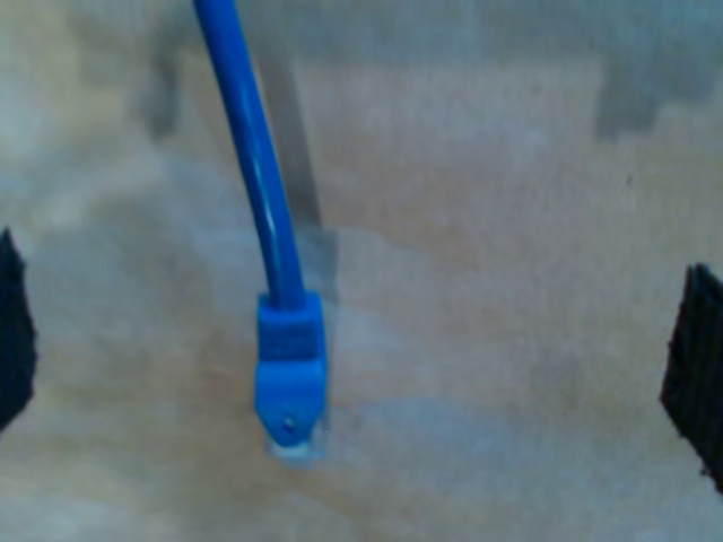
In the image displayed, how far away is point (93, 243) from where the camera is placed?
0.150m

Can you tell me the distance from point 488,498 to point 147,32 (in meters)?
0.127

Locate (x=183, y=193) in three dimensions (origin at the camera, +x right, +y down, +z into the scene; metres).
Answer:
(-0.039, -0.016, 0.144)

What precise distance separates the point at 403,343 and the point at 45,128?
0.087 m

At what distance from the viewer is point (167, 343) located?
0.155m

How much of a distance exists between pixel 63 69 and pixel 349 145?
5.8 centimetres

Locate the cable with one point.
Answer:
[288, 360]

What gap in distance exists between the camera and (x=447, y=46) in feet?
0.428

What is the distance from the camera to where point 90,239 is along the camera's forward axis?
149mm

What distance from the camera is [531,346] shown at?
0.498ft

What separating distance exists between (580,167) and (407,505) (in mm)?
88

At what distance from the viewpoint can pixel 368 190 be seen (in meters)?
0.141

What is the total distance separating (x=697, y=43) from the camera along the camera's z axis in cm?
12.8

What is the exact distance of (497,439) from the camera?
16.0 cm

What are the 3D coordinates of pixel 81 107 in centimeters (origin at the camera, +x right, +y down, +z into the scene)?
(-5.7, -3.2, 13.8)
